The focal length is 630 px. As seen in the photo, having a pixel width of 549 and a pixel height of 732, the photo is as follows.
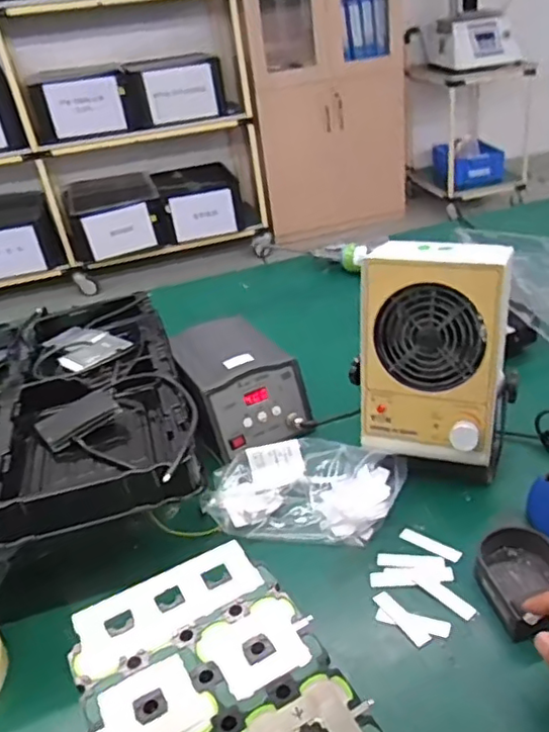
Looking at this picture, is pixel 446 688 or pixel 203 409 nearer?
pixel 446 688

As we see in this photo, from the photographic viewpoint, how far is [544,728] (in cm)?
43.8

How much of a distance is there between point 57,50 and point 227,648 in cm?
263.5

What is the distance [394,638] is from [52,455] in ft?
1.27

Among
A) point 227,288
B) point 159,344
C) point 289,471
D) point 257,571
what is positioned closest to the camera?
point 257,571

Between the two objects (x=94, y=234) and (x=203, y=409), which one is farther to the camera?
(x=94, y=234)

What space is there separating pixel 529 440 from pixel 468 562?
0.685 feet

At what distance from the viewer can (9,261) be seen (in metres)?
2.71

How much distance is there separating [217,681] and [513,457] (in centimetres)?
45.3

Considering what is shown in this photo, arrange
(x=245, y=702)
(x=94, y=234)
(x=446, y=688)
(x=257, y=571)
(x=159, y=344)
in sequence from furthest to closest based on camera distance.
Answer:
(x=94, y=234) > (x=159, y=344) > (x=446, y=688) > (x=257, y=571) > (x=245, y=702)

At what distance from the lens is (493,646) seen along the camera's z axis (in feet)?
1.66

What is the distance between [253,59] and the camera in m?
2.62

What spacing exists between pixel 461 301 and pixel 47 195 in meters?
2.46

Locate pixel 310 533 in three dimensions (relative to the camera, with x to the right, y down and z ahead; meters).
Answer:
(0.038, 0.174, 0.639)

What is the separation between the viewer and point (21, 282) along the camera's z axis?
2749 mm

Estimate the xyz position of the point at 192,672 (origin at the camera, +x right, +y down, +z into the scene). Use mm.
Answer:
(-49, 186, 375)

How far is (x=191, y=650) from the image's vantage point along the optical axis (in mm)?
389

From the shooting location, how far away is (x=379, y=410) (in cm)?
66.0

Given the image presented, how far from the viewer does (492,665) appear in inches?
19.34

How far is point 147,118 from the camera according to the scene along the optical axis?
2643 millimetres

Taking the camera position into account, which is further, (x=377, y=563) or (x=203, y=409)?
(x=203, y=409)

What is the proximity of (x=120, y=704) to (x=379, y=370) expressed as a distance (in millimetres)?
395

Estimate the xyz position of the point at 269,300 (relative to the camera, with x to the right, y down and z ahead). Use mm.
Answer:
(-7, -120, 1182)
